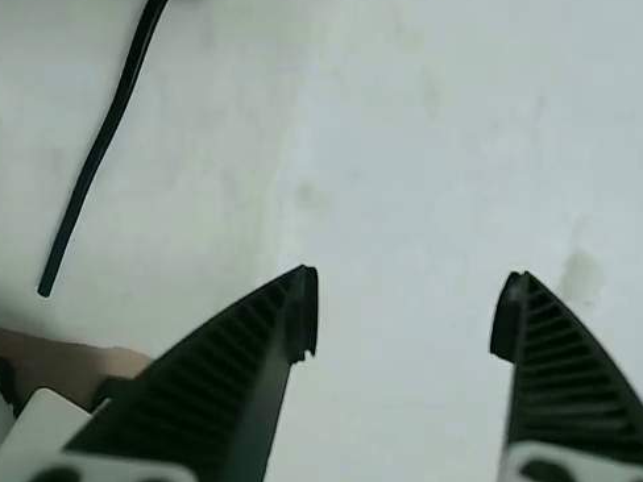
From the camera's viewpoint, the farther of point (233, 358) and point (98, 90) is point (98, 90).
Relative to the camera, point (467, 337) sits at a depth of 0.256 metres.
The camera is separated from point (322, 340) by 0.255 metres.
